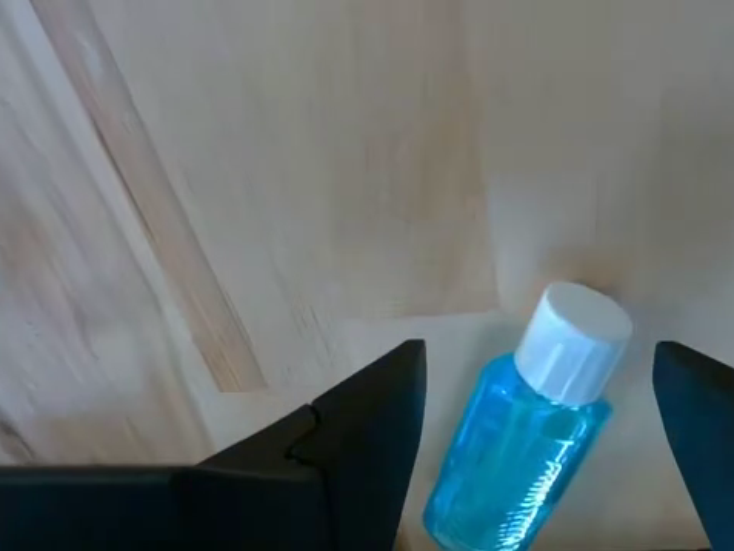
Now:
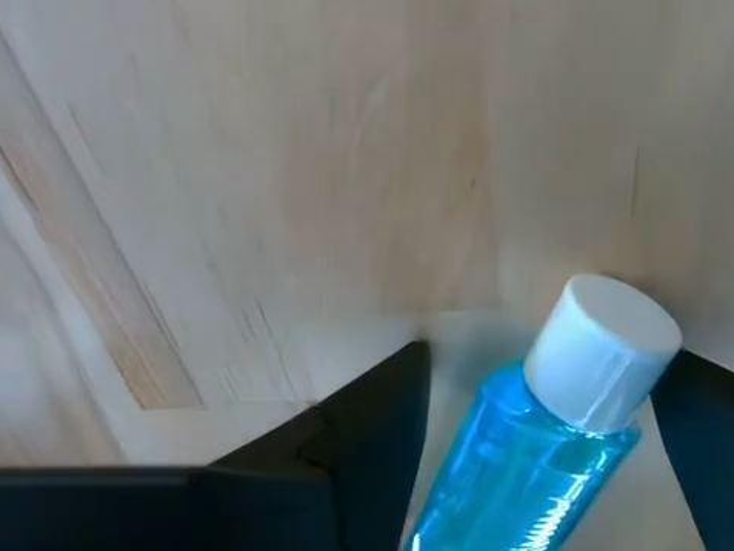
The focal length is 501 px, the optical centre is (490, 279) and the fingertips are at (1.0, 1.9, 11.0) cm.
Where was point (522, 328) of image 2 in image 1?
[515, 323]
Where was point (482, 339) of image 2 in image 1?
[484, 331]
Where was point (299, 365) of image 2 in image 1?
[342, 354]
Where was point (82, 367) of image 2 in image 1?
[178, 359]
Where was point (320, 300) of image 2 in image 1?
[357, 302]
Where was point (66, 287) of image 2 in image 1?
[169, 295]
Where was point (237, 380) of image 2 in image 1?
[294, 368]
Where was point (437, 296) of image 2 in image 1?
[448, 297]
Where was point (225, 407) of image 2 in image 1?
[284, 389]
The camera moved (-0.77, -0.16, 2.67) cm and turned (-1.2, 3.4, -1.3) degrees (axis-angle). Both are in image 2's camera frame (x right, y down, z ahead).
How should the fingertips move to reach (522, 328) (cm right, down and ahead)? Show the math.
Same point in image 1: (515, 323)
Lens distortion: small
Corrected for the turn = (515, 323) rotated by (1.2, -3.4, 1.3) degrees = (484, 313)
Disparity in x = 484 − 522 = -38 px
Pixels from centre = 484 − 490 = -6 px
Depth = (focal length × move right − pixels from centre × move ahead) / disparity = (501 × (-0.77) − (-6) × 2.67) / (-38) = (-385.77 − (-16.02)) / (-38) = -369.75 / (-38) = 9.7 cm
Right of the camera = (x − centre x) × depth / focal length = (522 − 490) × 9.7 / 501 = 0.6 cm
Down from the camera = (y − centre y) × depth / focal length = (328 − 279) × 9.7 / 501 = 0.9 cm
Offset = (right, down, depth) − fingertips = (0.6, 0.9, 9.7) − (1.0, 1.9, 11.0) = (-0.4, -1.0, -1.3) cm
Between the fingers? maybe
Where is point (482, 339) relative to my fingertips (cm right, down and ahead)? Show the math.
Same point in image 1: (484, 331)
Lens distortion: small
Corrected for the turn = (484, 331) rotated by (1.2, -3.4, 1.3) degrees = (453, 320)
Disparity in x = 453 − 482 = -29 px
Pixels from centre = 453 − 490 = -37 px
Depth = (focal length × move right − pixels from centre × move ahead) / disparity = (501 × (-0.77) − (-37) × 2.67) / (-29) = (-385.77 − (-98.79)) / (-29) = -286.98 / (-29) = 9.9 cm
Right of the camera = (x − centre x) × depth / focal length = (482 − 490) × 9.9 / 501 = -0.2 cm
Down from the camera = (y − centre y) × depth / focal length = (339 − 279) × 9.9 / 501 = 1.2 cm
Offset = (right, down, depth) − fingertips = (-0.2, 1.2, 9.9) − (1.0, 1.9, 11.0) = (-1.2, -0.7, -1.1) cm
Between the fingers? maybe
